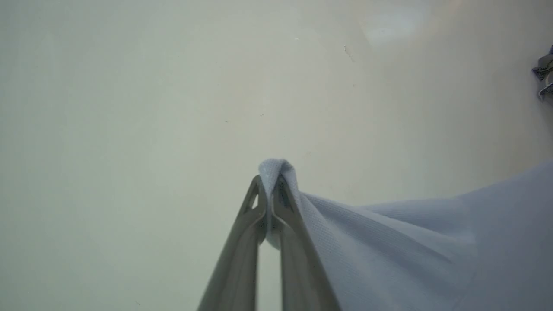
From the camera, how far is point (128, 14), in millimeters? Roughly 426 millimeters
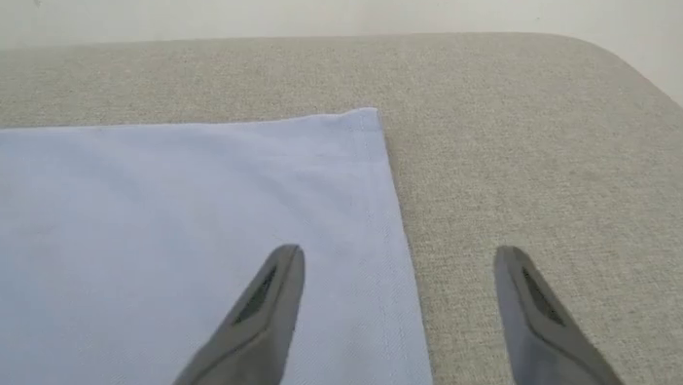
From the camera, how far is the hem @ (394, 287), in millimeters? Roughly 200 millimeters
